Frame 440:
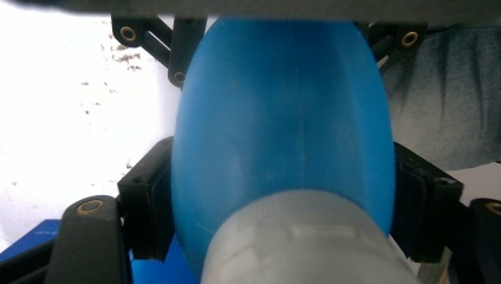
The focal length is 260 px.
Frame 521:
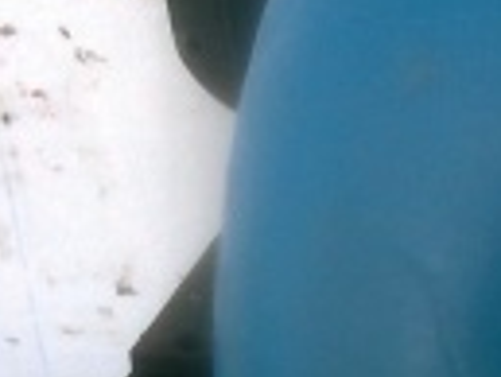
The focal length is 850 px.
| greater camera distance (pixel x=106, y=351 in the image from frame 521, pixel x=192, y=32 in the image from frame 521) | Pixel x=106, y=351 in the image from frame 521. |
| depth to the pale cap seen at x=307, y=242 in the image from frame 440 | 4.9cm. |
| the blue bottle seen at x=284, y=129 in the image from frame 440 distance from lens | 6.2cm. |
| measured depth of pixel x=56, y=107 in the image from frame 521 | 33.0cm. |
